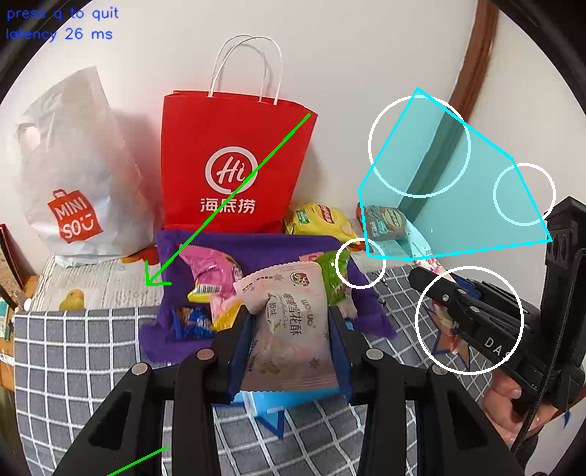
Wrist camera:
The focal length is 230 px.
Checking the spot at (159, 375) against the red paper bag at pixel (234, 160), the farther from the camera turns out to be the red paper bag at pixel (234, 160).
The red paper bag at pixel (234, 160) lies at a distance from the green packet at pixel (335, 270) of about 227 millimeters.
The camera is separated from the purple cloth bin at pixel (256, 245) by 417 millimeters.
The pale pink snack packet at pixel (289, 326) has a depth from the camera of 103 millimeters.
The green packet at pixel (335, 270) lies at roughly 324 millimeters from the camera.
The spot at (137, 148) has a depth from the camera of 312 millimeters.
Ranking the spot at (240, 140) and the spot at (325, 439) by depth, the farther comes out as the spot at (240, 140).
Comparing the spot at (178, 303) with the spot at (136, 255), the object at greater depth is the spot at (136, 255).
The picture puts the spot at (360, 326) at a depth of 328 millimeters.
